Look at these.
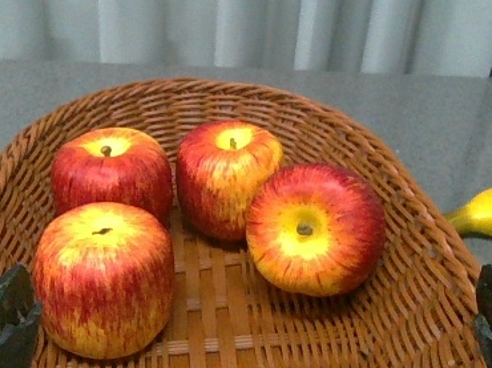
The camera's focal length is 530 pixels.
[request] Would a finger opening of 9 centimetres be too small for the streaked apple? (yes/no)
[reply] No
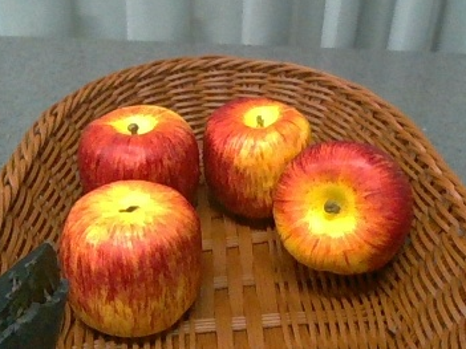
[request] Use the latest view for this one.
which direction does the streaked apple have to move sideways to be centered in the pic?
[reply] Left
